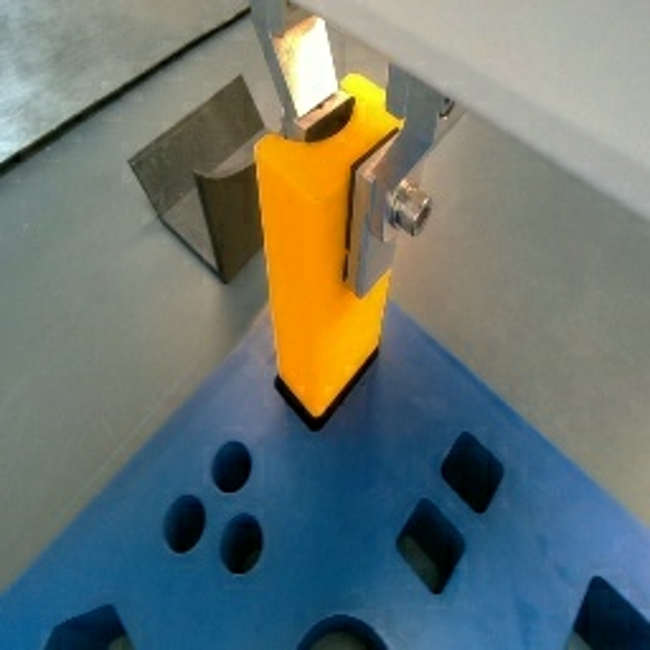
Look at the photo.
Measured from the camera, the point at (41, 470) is 9.3 inches away.
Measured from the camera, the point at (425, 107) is 3.8 inches away.
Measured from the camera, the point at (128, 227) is 12.9 inches away.
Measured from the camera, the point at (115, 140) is 15.0 inches away.
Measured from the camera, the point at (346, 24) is 3.2 inches away.
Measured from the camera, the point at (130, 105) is 16.0 inches away.
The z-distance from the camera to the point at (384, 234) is 4.6 inches.
